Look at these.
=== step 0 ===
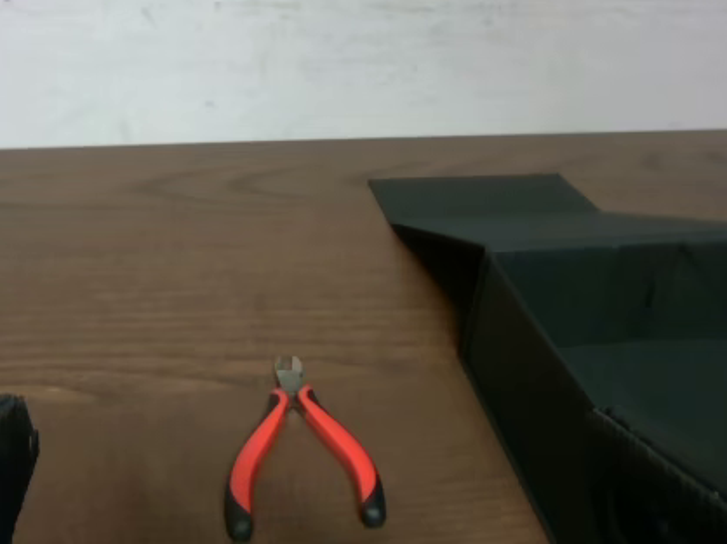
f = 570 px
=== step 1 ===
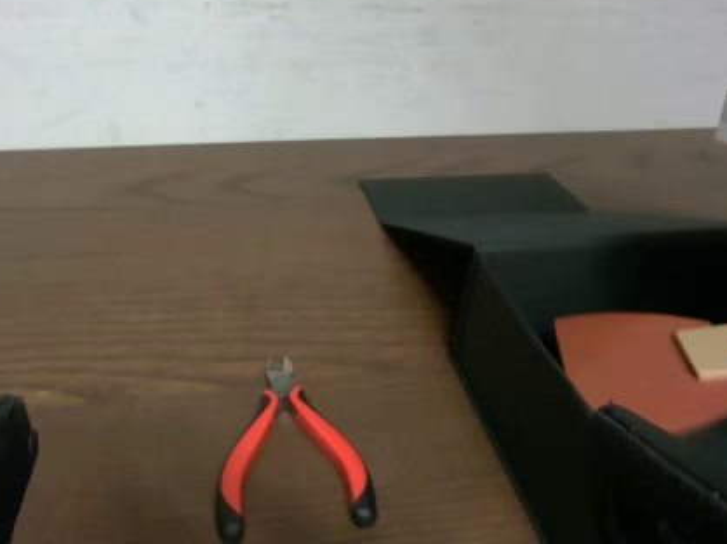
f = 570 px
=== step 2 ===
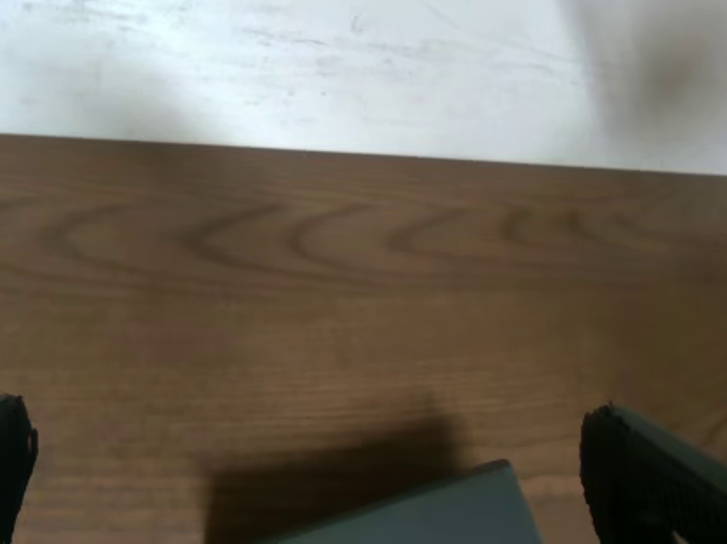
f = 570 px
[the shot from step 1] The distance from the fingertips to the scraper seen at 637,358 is 23cm.
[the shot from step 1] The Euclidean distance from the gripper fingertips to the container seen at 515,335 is 20cm.
